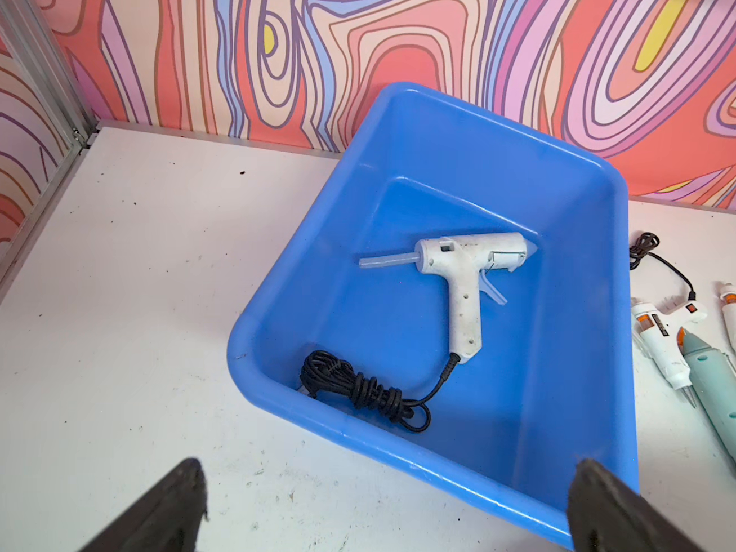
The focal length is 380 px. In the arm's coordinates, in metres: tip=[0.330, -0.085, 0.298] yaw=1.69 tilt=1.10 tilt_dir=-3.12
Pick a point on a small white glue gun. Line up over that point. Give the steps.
Small white glue gun: at (460, 257)
Where the gripper would land: (324, 533)
Error right in the picture ≈ 0.139 m
Error up in the picture ≈ 0.261 m
Picture right, in the arm's axes = (cos(yaw), sin(yaw)) = (cos(1.69), sin(1.69)) = (-0.119, 0.993)
Picture up, in the arm's axes = (-sin(yaw), cos(yaw)) = (-0.993, -0.119)
Move = error right * picture right + error up * picture up = 0.139 * (-0.119, 0.993) + 0.261 * (-0.993, -0.119) = (-0.276, 0.107) m
New position = tip + move = (0.330, -0.085) + (-0.276, 0.107) = (0.054, 0.022) m
Length of the move = sqrt((-0.276)^2 + 0.107^2) = 0.296 m
Lined up to begin with (within 0.02 m)? 0.296 >= 0.02, so no
